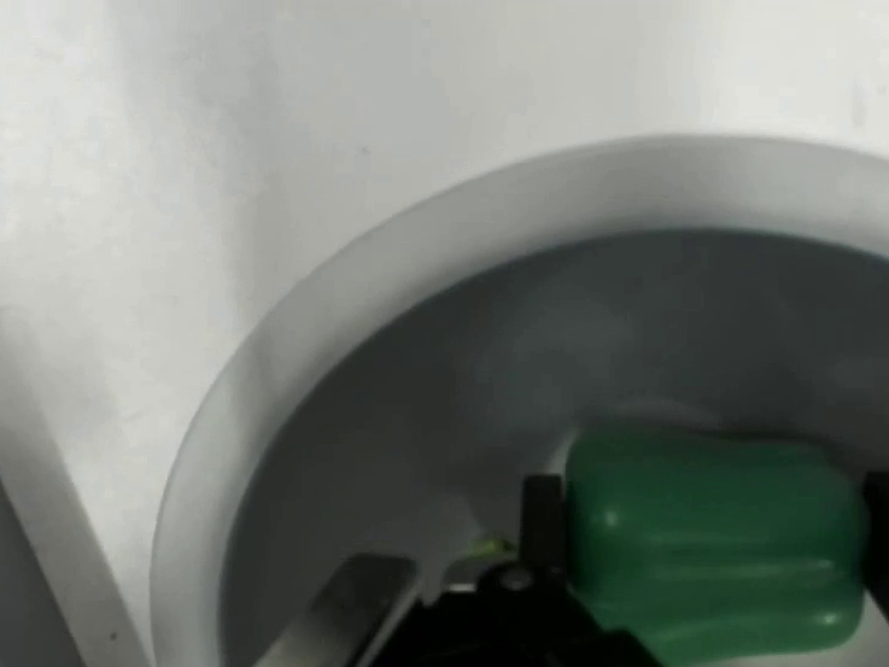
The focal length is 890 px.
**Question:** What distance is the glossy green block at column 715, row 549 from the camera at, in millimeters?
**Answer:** 128 millimeters from the camera.

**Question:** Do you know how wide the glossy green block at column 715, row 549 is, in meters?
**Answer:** Approximately 0.044 meters.

